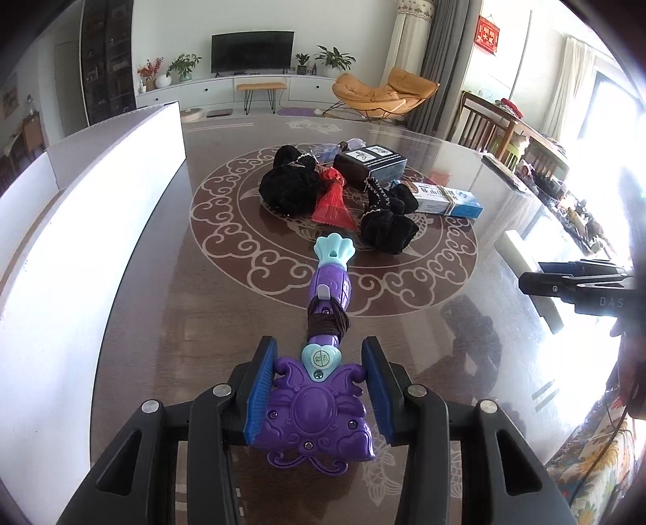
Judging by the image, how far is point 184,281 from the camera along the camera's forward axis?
0.603 ft

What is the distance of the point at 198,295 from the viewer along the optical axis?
0.584 feet

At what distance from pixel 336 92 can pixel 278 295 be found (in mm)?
2067

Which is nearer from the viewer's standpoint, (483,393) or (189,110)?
(483,393)

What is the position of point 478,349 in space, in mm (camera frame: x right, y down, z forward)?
(140, 60, 175)

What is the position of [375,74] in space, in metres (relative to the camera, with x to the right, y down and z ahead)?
(0.672, -2.314, 2.030)

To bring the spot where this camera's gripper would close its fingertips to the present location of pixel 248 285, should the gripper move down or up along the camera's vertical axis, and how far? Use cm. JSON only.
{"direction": "up", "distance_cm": 3.1}

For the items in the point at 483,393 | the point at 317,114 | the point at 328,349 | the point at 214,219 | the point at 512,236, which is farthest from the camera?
the point at 317,114

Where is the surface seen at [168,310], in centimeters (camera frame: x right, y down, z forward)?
(-11.3, 2.3, 16.6)

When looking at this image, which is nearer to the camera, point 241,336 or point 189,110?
point 241,336

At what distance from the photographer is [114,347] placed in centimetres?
13.8

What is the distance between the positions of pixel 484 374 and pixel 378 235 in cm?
15.1

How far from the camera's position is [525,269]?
161mm

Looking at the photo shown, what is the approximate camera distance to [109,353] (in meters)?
0.134

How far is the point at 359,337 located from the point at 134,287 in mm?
191

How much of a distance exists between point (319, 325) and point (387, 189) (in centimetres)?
25.4

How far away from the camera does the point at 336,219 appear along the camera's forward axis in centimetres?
22.3

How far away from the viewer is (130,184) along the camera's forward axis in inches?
6.92

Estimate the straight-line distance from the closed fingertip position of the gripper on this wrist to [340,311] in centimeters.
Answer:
2.3

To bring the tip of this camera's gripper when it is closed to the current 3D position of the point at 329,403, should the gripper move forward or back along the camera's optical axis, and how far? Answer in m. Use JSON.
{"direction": "back", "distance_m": 0.037}

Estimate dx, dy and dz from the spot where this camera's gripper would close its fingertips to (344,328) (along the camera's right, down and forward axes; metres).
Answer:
(0.015, -0.009, 0.002)

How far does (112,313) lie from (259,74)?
9.299ft

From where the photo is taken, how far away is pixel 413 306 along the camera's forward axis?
0.196 metres

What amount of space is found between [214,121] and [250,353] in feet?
1.740

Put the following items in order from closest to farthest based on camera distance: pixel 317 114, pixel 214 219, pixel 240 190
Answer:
pixel 214 219
pixel 240 190
pixel 317 114

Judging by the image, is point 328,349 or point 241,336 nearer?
point 328,349

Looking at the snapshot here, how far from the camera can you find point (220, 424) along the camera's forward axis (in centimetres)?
6.0
